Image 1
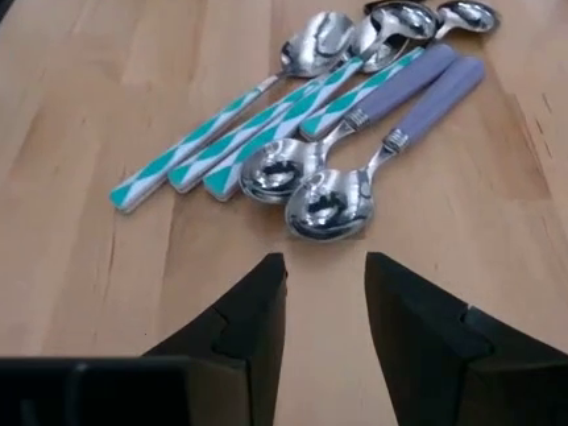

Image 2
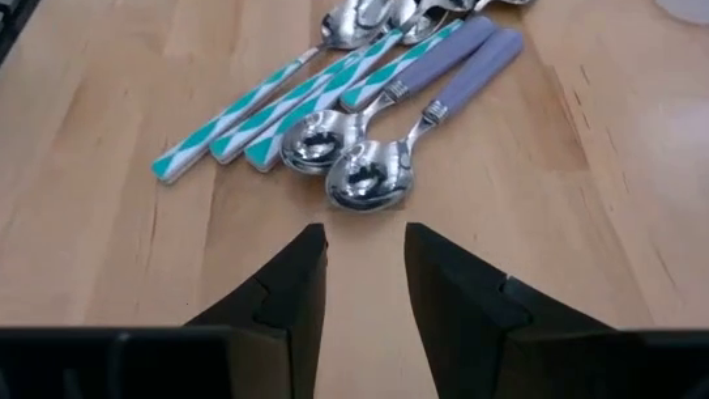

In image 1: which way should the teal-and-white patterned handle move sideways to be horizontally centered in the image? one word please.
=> right
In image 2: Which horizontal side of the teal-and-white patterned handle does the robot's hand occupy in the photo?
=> right
